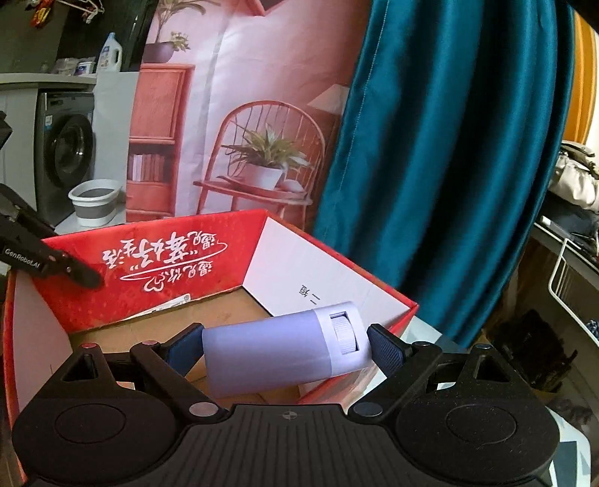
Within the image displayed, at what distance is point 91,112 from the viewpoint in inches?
57.16

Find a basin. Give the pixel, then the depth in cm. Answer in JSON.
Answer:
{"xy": [95, 202], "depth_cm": 135.1}

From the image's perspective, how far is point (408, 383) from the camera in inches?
2.57

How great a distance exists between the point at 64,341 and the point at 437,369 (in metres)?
0.307

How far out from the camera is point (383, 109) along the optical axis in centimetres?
42.5

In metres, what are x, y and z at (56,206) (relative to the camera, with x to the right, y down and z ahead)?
(-1.492, -0.360, 1.335)

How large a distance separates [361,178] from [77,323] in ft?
1.672

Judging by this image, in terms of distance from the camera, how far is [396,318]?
0.255 metres

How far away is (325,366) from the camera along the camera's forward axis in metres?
0.118

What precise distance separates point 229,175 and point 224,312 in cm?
77.0

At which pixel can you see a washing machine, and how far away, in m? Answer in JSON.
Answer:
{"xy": [63, 149], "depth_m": 1.311}

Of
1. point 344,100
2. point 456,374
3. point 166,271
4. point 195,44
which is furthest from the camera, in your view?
point 344,100

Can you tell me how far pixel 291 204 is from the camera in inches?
43.61

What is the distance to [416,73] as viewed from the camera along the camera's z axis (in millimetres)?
358

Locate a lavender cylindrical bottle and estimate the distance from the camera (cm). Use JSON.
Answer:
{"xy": [284, 352], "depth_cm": 11.8}

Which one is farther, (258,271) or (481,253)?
(481,253)

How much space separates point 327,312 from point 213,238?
23.1 cm

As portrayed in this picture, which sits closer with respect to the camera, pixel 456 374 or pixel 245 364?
pixel 456 374

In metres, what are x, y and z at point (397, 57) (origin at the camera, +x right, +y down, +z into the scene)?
(0.196, -0.360, 0.366)

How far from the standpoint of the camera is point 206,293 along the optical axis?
0.360m
